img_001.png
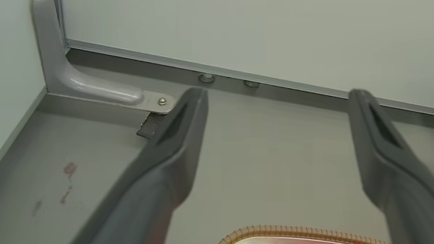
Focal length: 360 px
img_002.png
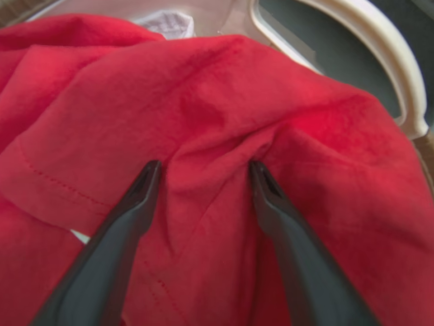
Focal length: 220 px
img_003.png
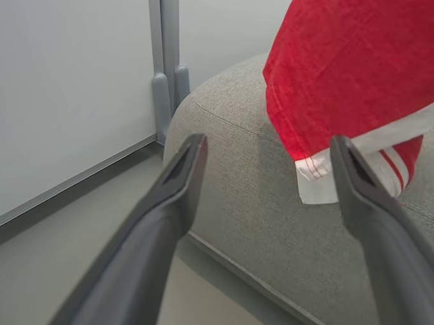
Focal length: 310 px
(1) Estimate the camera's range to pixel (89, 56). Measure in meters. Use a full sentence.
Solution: The depth of pixel (89, 56) is 0.573 m.
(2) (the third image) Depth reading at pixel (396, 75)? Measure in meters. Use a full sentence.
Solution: The camera sees pixel (396, 75) at a depth of 0.195 m.
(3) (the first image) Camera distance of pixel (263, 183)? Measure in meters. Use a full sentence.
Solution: The distance between the lens and pixel (263, 183) is 0.655 m.
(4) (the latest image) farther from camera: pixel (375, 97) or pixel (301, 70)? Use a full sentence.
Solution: Of the pair pixel (375, 97) and pixel (301, 70), the one farther out is pixel (301, 70).
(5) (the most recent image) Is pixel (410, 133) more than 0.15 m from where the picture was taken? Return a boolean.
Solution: True
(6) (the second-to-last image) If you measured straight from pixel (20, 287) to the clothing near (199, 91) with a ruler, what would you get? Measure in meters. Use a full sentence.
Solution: Measured point to point, pixel (20, 287) and the clothing near (199, 91) are 0.113 m apart.
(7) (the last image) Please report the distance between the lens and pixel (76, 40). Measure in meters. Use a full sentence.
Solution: From where the picture was taken, pixel (76, 40) is about 0.539 m away.
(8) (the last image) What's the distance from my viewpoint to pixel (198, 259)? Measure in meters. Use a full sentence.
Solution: Pixel (198, 259) appears at a camera distance of 0.619 m.
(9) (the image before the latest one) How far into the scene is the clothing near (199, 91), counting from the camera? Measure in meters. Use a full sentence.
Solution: From where the picture was taken, the clothing near (199, 91) is about 0.091 m away.
